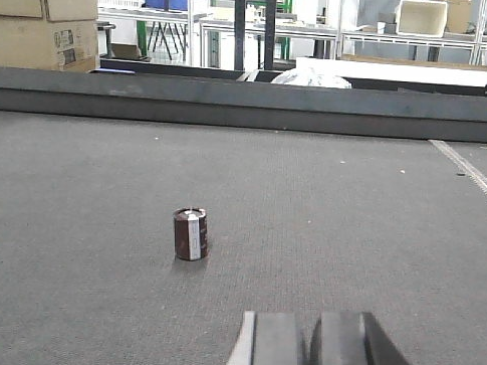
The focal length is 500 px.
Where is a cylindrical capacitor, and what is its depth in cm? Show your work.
Pixel: (191, 230)
Opposite edges: (190, 207), (190, 259)
Size in the image = 259 - 207 = 52 px
True size ≈ 4.9 cm
Depth = focal length × true size / size in the image = 500 × 4.9 / 52 = 47.1 cm
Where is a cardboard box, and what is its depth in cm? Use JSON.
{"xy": [39, 28], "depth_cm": 91.4}
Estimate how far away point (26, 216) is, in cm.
53.3
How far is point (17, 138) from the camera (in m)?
0.783
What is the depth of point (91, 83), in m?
0.908
